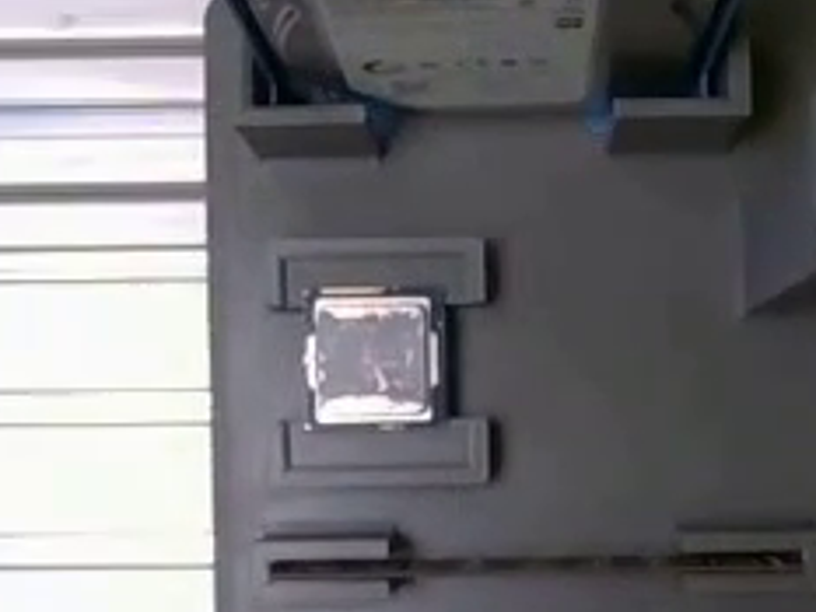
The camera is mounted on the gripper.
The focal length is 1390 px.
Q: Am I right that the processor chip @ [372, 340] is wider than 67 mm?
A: no
